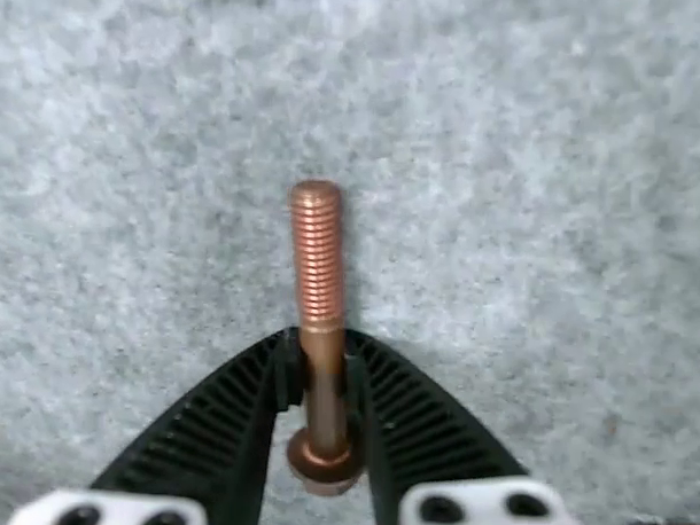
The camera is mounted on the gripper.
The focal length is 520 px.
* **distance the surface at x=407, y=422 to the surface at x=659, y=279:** 6.0 centimeters
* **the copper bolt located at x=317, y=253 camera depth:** 10.9 centimeters
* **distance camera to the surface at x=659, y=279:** 10.9 centimeters
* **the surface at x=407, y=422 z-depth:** 9.7 centimeters
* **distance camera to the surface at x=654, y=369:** 12.1 centimeters
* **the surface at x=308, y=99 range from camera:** 10.0 centimeters
